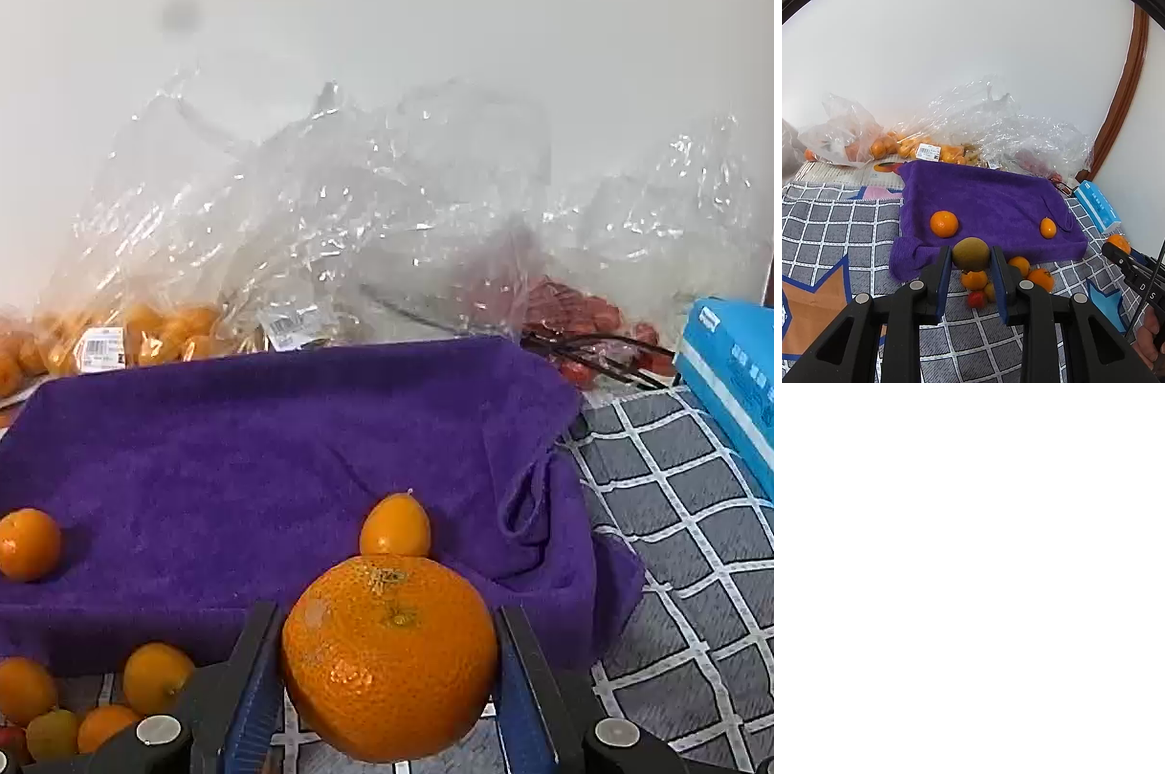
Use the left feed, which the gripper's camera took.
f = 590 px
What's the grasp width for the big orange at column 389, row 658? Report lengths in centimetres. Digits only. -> 3.8
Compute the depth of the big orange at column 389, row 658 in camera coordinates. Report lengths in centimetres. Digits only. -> 9.4
